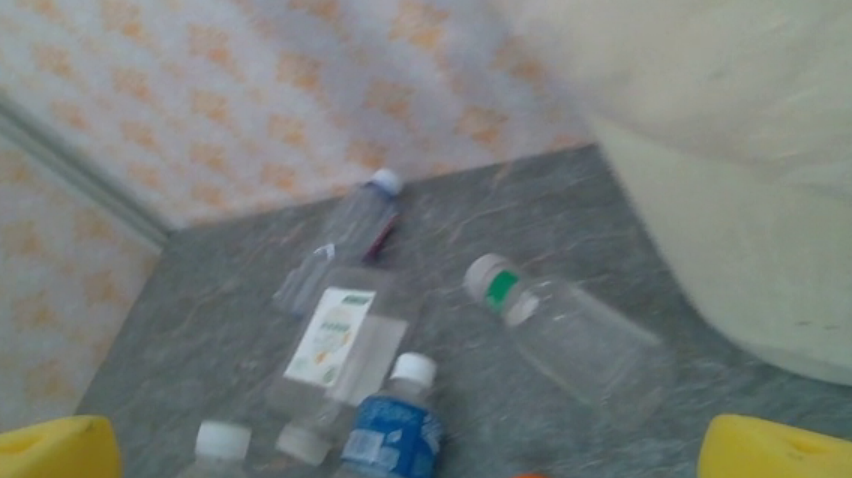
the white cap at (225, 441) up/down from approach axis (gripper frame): 8.1 inches down
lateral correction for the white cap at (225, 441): 4.4 inches left
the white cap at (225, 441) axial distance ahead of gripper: 7.7 inches
